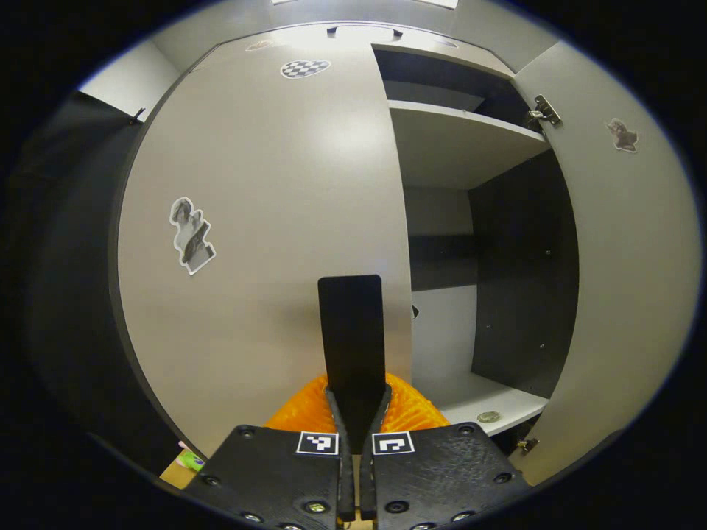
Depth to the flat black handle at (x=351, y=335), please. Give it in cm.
It's roughly 11.3 cm from the lens.

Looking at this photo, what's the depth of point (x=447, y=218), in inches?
17.8 in or so.

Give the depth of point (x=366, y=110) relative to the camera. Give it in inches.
It's 6.0 in away.

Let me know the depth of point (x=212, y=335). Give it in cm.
That's 13.8 cm.

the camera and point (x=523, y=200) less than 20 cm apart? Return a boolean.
false

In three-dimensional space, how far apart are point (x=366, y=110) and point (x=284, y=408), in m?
0.233 m

